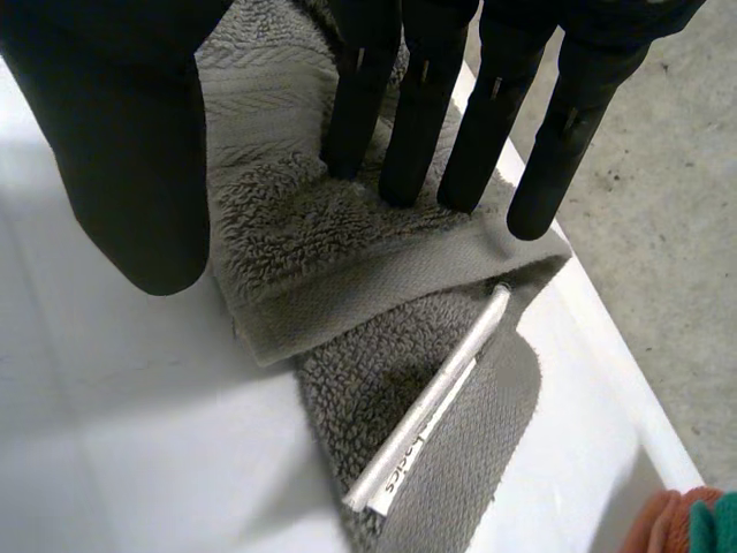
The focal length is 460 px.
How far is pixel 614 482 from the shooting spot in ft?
0.92

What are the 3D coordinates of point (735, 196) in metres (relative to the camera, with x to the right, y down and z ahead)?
(0.369, -0.076, 0.448)

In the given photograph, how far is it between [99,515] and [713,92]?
581 mm

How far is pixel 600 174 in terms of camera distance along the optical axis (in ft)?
1.68

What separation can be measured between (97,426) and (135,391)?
10mm

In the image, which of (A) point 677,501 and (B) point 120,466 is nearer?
(B) point 120,466

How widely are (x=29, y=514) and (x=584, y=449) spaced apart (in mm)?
278

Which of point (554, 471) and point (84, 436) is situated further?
point (554, 471)

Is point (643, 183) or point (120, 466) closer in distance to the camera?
point (120, 466)

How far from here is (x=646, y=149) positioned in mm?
484

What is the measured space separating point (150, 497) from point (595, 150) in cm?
55.3

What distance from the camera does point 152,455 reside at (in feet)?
0.33

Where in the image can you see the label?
(405,466)

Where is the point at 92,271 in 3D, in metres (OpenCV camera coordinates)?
(-0.065, 0.000, 0.107)

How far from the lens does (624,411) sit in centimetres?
37.0

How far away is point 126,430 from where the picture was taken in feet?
0.32

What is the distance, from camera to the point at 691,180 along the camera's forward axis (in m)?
0.47

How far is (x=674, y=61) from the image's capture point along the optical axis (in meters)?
0.46
